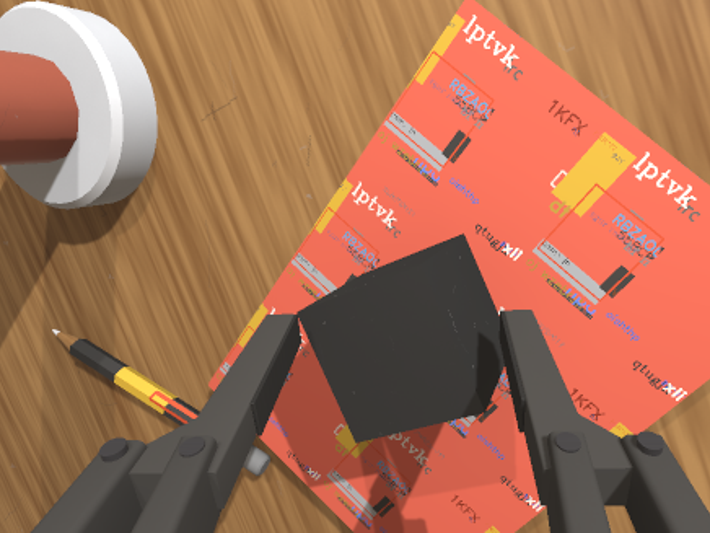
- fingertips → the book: 2 inches
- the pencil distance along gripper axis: 3 inches
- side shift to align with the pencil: 5 inches to the left
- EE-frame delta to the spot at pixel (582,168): 2 inches to the right, then 2 inches up, then 1 inch forward
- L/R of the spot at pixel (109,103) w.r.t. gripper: left
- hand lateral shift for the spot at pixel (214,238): 4 inches to the left
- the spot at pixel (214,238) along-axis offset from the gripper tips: 3 inches
